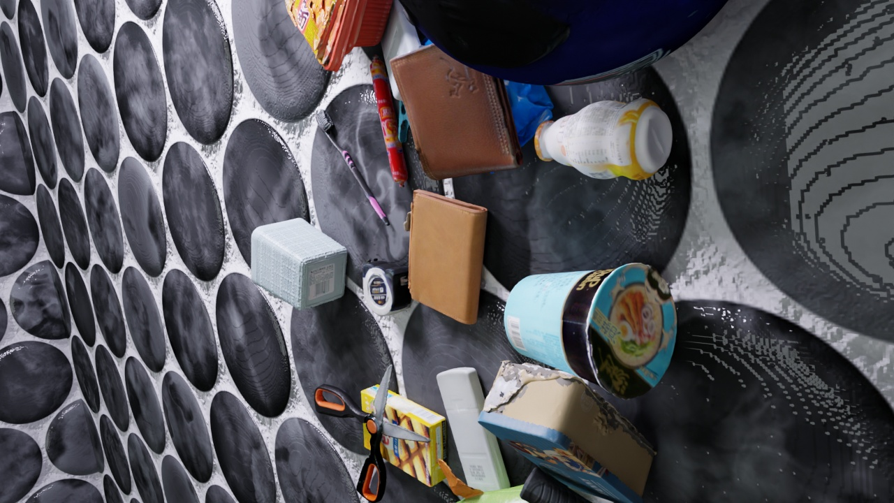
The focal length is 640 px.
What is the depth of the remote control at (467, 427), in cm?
74.7
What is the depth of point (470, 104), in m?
0.583
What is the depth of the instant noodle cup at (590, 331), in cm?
56.0
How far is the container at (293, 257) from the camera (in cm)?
89.0
